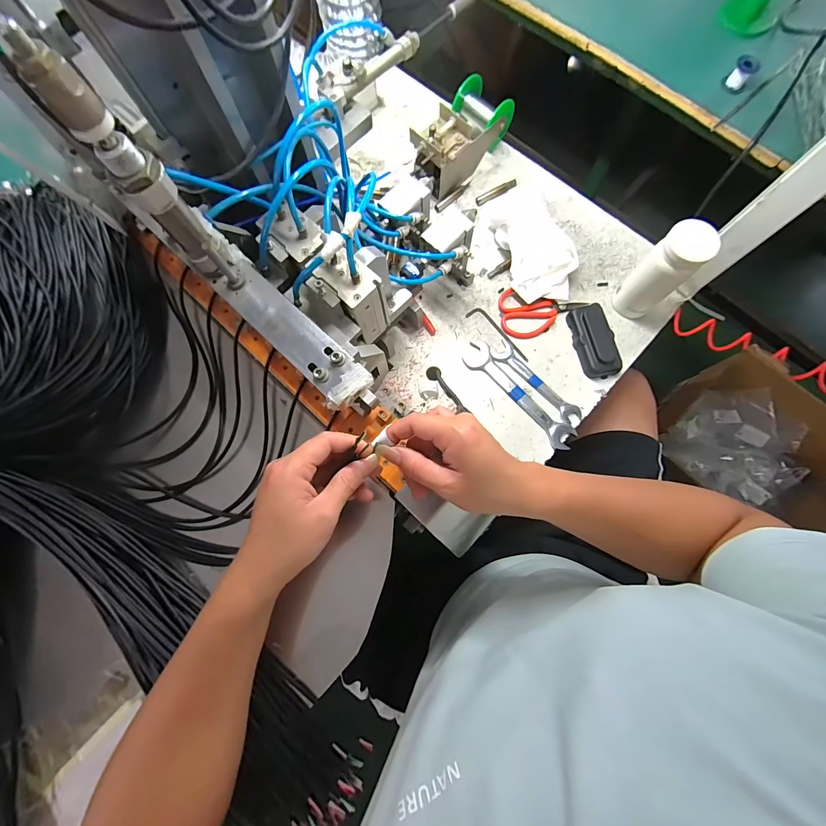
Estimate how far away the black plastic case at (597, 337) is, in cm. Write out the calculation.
Edge pixels: (583, 305), (606, 379)
Real span across the line of sight ≈ 11.1 cm
Span in pixels = √((606 - 583)² + (379 - 305)²) = 77 px
Focal length ≈ 360 px
Depth = focal length · real span / span in pixels = 360 · 11.1 / 77 = 51.9 cm
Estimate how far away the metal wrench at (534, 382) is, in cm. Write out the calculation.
Edge pixels: (493, 349), (570, 422)
Real span across the line of sight ≈ 15.2 cm
Span in pixels = √((570 - 493)² + (422 - 349)²) = 106 px
Depth = focal length · real span / span in pixels = 360 · 15.2 / 106 = 51.6 cm
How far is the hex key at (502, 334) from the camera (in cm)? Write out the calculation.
Edge pixels: (465, 314), (527, 359)
Real span across the line of sight ≈ 11.4 cm
Span in pixels = √((527 - 465)² + (359 - 314)²) = 77 px
Depth = focal length · real span / span in pixels = 360 · 11.4 / 77 = 53.3 cm
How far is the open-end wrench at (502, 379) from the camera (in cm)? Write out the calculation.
Edge pixels: (473, 342), (575, 437)
Real span across the line of sight ≈ 19.9 cm
Span in pixels = √((575 - 473)² + (437 - 342)²) = 139 px
Depth = focal length · real span / span in pixels = 360 · 19.9 / 139 = 51.5 cm
